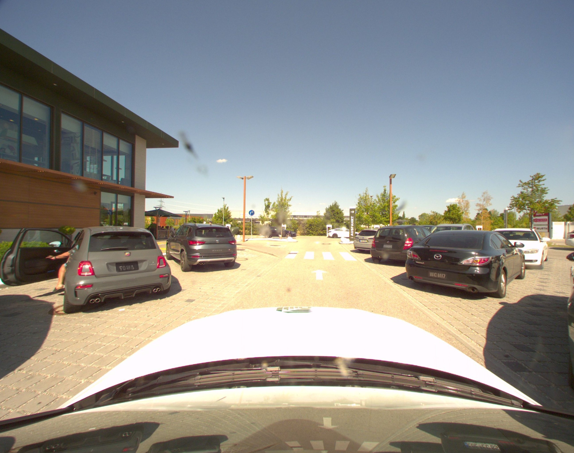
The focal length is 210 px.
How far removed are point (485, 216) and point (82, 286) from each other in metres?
61.4

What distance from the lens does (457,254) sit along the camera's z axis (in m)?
4.46

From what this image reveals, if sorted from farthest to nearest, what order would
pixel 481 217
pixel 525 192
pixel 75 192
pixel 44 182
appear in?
1. pixel 481 217
2. pixel 525 192
3. pixel 75 192
4. pixel 44 182

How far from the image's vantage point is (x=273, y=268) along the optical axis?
8010 mm

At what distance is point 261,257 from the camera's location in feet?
35.5

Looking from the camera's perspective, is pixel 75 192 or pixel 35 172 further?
pixel 75 192

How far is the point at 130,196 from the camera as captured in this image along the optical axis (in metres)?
17.4

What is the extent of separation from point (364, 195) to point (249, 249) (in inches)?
496

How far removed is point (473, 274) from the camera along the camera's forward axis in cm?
425

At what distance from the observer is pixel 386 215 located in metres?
20.3

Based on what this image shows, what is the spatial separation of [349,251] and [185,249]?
9339 millimetres

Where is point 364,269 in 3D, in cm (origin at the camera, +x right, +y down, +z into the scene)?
(262, 157, 768)

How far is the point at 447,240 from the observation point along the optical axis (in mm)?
6165

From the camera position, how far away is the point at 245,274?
7.06 meters

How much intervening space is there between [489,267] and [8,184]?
18.8 m

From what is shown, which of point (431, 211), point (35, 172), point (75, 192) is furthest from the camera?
point (431, 211)

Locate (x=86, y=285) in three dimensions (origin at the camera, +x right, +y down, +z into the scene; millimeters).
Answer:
(-3466, 1003, 3630)

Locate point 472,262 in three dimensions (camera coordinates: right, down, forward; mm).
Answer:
(3659, 752, 4335)

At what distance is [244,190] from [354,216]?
1005 centimetres

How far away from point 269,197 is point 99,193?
22.1 meters

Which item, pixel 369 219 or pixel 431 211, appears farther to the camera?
pixel 431 211

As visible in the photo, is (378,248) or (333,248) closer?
(378,248)

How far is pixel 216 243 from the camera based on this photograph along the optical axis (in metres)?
7.22
